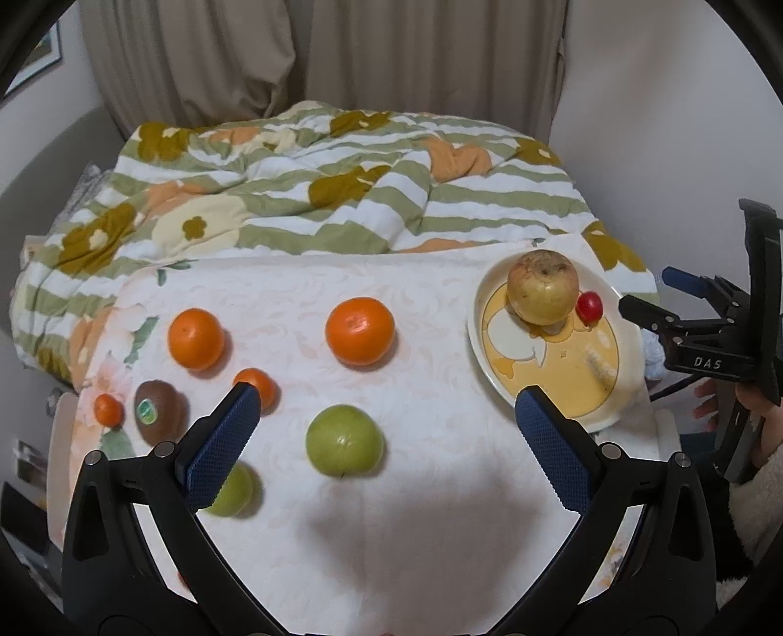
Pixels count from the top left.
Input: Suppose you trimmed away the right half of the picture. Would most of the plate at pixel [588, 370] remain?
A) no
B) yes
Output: A
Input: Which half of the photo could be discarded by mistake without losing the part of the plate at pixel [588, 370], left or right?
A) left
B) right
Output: A
